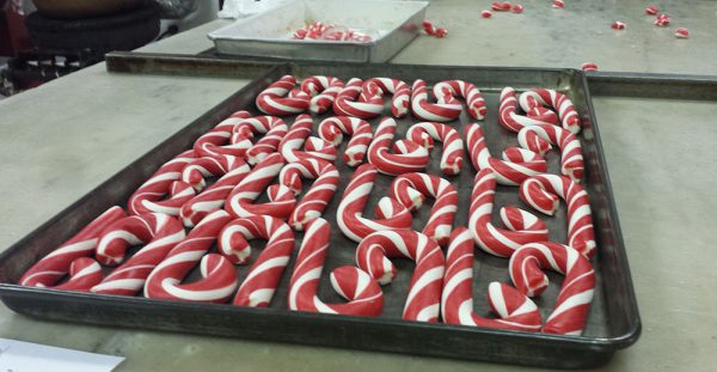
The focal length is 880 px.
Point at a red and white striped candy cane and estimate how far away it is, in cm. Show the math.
Position in the image: (71, 255)
Edge pixels: (30, 286), (122, 209)
Span in pixels = √((122 − 30)² + (286 − 209)²) = 120 px
Actual span ≈ 9.5 cm
Depth = focal length × actual span / span in pixels = 880 × 9.5 / 120 = 69.7 cm
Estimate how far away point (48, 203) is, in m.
0.83
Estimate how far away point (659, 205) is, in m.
0.81
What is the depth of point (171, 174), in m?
0.82
